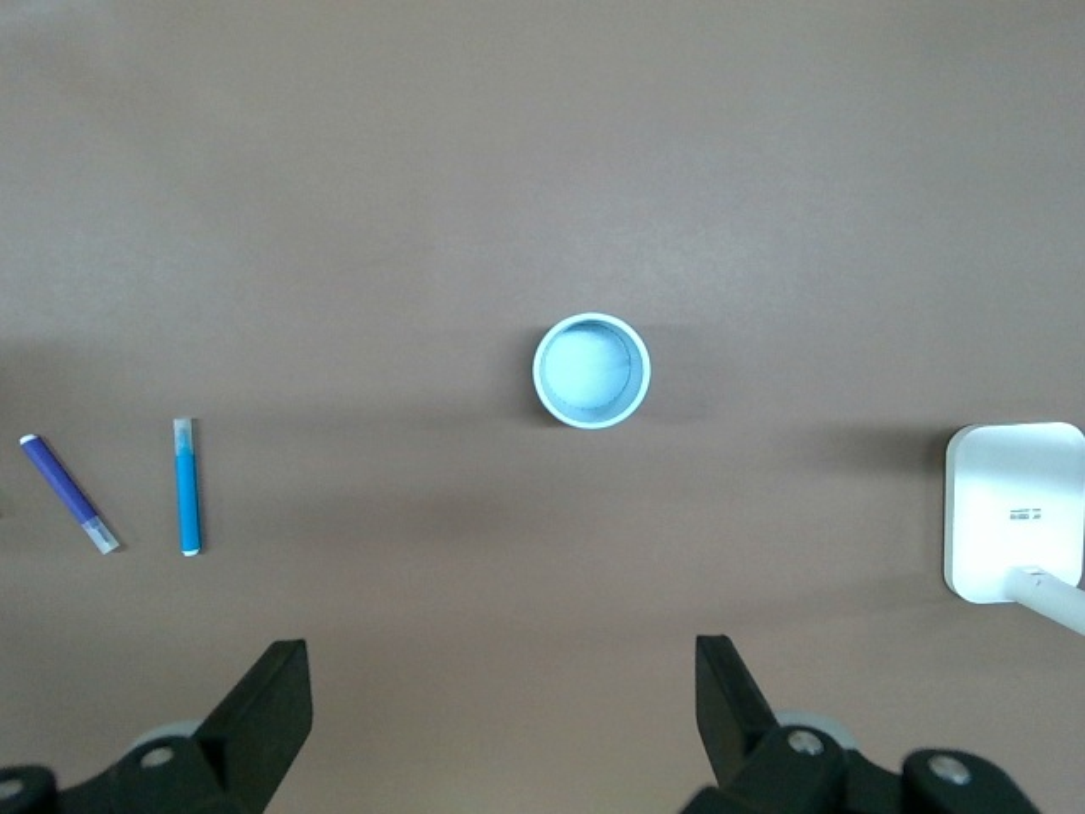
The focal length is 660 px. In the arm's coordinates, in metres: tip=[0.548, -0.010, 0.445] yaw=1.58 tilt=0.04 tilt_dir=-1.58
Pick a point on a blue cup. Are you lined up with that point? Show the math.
Blue cup: pixel (592, 370)
Where the gripper would land: (549, 418)
Error right in the picture ≈ 0.039 m
Error up in the picture ≈ 0.045 m
Picture right, in the arm's axes = (cos(yaw), sin(yaw)) = (cos(1.58), sin(1.58)) = (-0.009, 1.000)
Picture up, in the arm's axes = (-sin(yaw), cos(yaw)) = (-1.000, -0.009)
Move = error right × picture right + error up × picture up = 0.039 × (-0.009, 1.000) + 0.045 × (-1.000, -0.009) = (-0.045, 0.039) m
Goal = tip + move = (0.548, -0.010) + (-0.045, 0.039) = (0.503, 0.029) m
Length of the move = √((-0.045)² + 0.039²) = 0.060 m
Lined up (within 0.02 m)? 0.060 ≥ 0.02, so no
